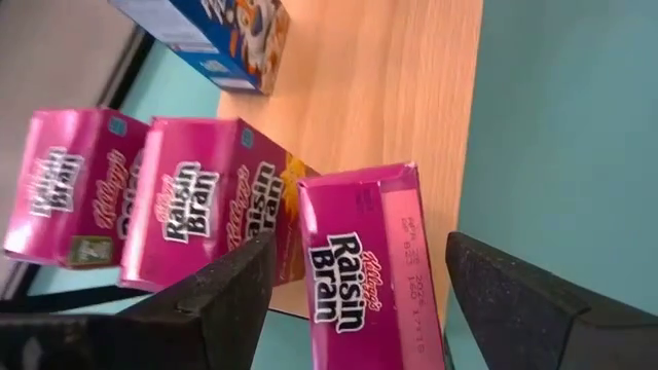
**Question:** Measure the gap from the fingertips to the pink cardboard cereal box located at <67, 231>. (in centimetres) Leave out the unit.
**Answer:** 12.5

